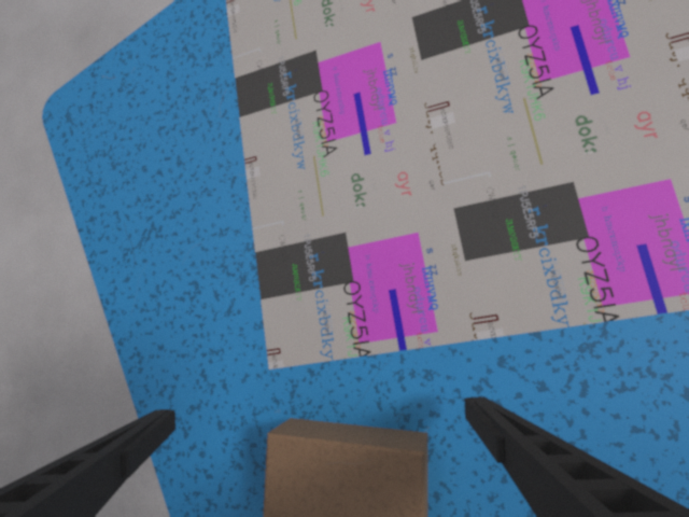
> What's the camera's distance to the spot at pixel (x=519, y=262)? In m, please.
Approx. 0.129 metres.
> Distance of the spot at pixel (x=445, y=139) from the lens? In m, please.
Approx. 0.142 metres.
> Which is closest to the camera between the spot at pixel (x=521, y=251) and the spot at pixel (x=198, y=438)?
The spot at pixel (x=521, y=251).
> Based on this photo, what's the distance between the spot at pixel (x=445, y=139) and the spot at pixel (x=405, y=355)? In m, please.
Approx. 0.080 metres.
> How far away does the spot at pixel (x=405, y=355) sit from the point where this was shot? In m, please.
Approx. 0.135 metres.
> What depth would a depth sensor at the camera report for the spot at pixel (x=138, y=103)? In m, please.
Approx. 0.183 metres.
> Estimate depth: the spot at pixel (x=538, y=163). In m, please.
Approx. 0.132 metres.
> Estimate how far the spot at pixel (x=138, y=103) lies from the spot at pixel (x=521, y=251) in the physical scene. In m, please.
Approx. 0.181 metres.
